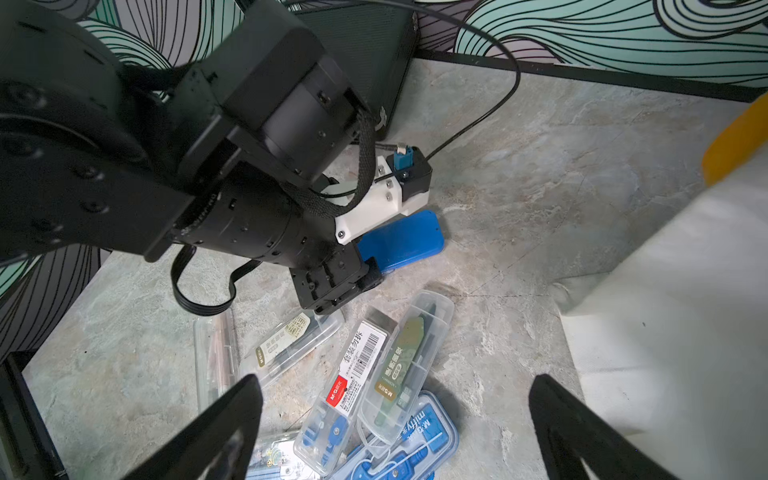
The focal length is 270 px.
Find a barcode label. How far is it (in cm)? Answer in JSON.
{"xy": [369, 339], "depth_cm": 27.8}
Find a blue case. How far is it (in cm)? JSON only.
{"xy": [406, 241], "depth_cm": 31.0}
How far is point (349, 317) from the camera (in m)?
0.307
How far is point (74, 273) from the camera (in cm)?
46.1
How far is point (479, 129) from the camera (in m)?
0.351
